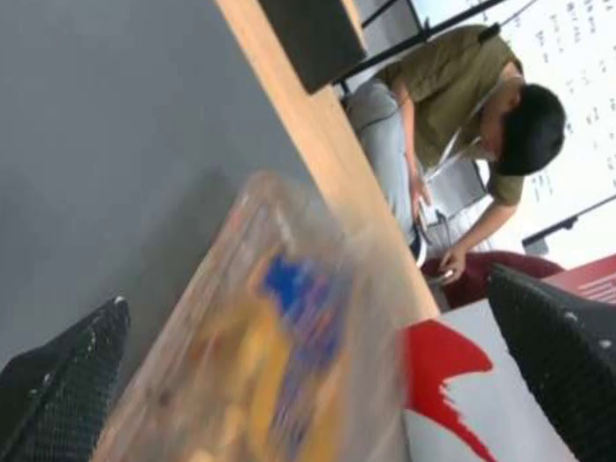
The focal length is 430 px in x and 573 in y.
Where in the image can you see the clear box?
(250, 396)

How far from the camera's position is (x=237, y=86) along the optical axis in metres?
0.361

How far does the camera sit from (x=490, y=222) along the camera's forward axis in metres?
1.918

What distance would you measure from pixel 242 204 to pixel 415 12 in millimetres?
2229

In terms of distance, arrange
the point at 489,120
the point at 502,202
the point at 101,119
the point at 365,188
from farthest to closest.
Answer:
1. the point at 502,202
2. the point at 489,120
3. the point at 365,188
4. the point at 101,119

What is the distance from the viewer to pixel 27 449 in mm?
68

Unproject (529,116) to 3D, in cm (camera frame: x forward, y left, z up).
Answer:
(144.4, -70.0, 27.2)

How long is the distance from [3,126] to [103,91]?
63 mm

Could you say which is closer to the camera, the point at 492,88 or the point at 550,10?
the point at 492,88

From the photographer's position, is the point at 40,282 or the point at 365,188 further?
the point at 365,188

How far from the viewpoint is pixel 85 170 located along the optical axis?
0.632ft

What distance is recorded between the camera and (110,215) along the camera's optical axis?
19.8 cm

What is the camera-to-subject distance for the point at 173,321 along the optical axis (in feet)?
0.699

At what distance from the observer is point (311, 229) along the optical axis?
0.402m

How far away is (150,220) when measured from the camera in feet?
0.726

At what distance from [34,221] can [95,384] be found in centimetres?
9.6

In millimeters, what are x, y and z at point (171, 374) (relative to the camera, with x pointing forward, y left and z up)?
(201, 66, -52)

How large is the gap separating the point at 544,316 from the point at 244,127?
28.2 centimetres
